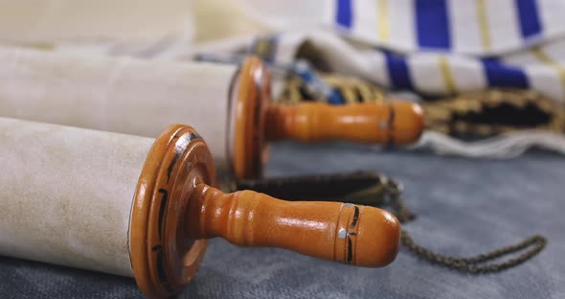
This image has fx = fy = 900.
Depth ordering question: the turned wooden knob @ column 296, row 226 in front of pixel column 117, row 68 relative to the camera? Reply YES or NO.
YES

Does pixel column 454, row 117 lie farther from the camera than pixel column 156, row 85? Reply YES or NO.
YES

Depth of the second wooden handle @ column 346, row 123 from the viewer? I need it in cm.
59.7

how far away is pixel column 146, row 167 from the camera in this shot
I need it in cm.
43.8

Calculate the distance from the turned wooden knob @ column 296, row 226 to the second wooden handle @ column 346, row 123. I need it in cm.
16.4

